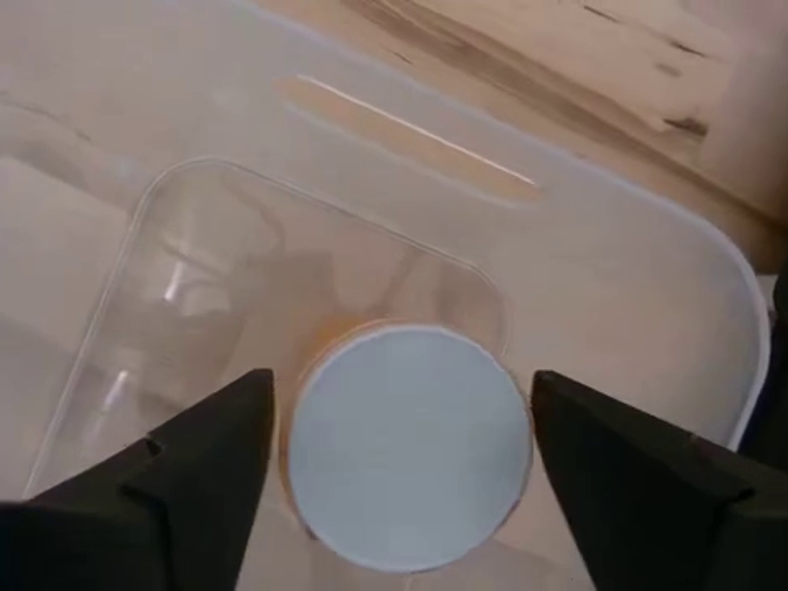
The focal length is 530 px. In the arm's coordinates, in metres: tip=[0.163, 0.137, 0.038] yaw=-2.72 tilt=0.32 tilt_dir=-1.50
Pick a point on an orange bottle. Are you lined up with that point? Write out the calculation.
Orange bottle: at (409, 447)
Spot straight below the gripper: (407, 389)
Gap right in the image: about -0.004 m
Gap up in the image: about -0.006 m
Image right, in the arm's axes = (cos(yaw), sin(yaw)) = (cos(-2.72), sin(-2.72)) = (-0.912, -0.409)
Image up, in the arm's axes = (-sin(yaw), cos(yaw)) = (0.409, -0.912)
Move = gap right * image right + gap up * image up = -0.004 * (-0.912, -0.409) + (-0.006) * (0.409, -0.912) = (0.001, 0.007) m
Target = tip + move = (0.163, 0.137) + (0.001, 0.007) = (0.164, 0.144) m
Distance to move = sqrt(0.001^2 + 0.007^2) = 0.007 m
Lined up (within 0.02 m)? 0.007 < 0.02, so yes
